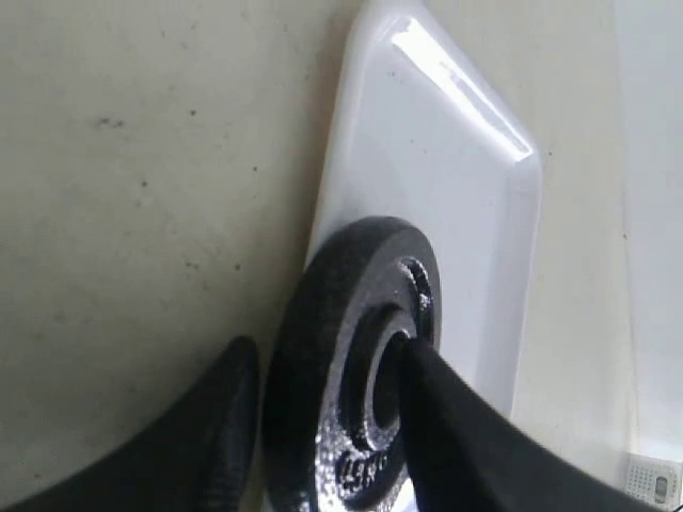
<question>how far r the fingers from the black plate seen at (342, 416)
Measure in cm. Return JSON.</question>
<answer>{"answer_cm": 1.8}</answer>
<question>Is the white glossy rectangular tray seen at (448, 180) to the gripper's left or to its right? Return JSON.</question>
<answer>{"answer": "right"}</answer>
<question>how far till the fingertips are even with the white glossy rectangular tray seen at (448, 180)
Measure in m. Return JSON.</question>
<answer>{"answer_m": 0.120}</answer>
